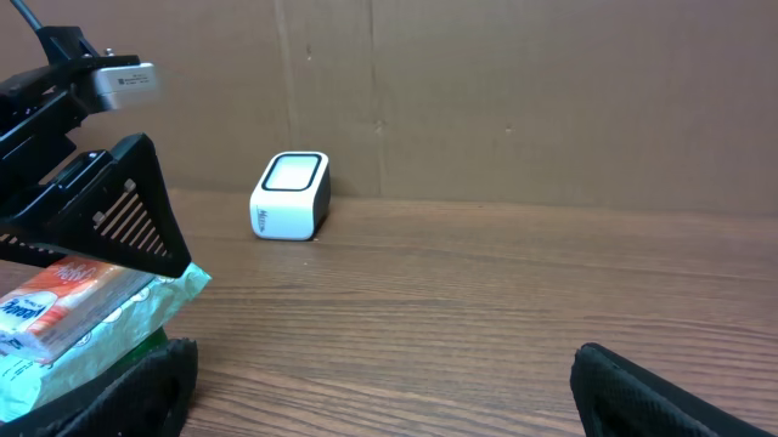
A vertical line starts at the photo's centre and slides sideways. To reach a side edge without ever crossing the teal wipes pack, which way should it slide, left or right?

right

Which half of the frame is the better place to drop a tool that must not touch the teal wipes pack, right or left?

right

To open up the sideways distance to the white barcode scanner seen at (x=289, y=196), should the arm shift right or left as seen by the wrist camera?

right

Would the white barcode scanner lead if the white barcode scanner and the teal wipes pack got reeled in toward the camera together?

no

